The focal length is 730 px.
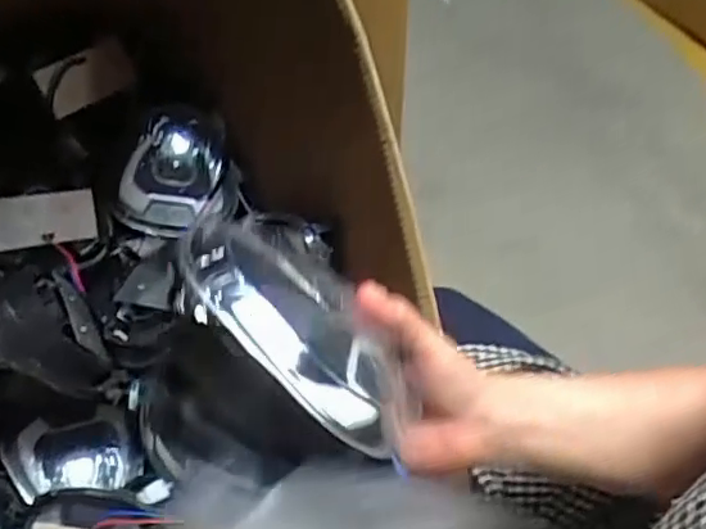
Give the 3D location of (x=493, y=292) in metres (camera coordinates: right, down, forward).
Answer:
(0.313, 0.062, 1.617)

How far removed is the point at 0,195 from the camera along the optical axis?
67.6 cm

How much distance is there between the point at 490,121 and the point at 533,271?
1.403 ft

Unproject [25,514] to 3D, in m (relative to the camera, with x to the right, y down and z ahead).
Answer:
(-0.311, 0.237, 0.689)

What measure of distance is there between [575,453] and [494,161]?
1.045 meters

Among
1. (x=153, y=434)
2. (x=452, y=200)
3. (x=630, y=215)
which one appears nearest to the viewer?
(x=153, y=434)

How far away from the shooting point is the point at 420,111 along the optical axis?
125.9 centimetres

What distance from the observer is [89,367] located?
0.670 metres

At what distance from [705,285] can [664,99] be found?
503 mm

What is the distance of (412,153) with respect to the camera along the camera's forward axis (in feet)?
4.316

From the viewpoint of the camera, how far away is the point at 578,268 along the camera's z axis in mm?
1687

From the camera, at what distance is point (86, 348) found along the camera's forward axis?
0.674 m

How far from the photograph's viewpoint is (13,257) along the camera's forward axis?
0.701 m

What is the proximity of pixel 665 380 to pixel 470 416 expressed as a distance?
12.2 cm

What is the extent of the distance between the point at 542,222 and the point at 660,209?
12.87 inches

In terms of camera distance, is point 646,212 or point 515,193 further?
point 646,212

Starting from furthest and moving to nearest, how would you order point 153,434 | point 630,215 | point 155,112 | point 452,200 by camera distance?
point 630,215
point 452,200
point 155,112
point 153,434

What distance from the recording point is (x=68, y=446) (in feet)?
2.544

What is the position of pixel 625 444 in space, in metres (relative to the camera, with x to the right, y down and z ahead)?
(0.165, 0.109, 0.439)

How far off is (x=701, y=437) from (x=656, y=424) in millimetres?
27

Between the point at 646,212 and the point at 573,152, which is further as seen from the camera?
the point at 646,212

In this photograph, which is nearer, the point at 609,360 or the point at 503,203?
the point at 503,203

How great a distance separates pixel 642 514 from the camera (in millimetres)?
509
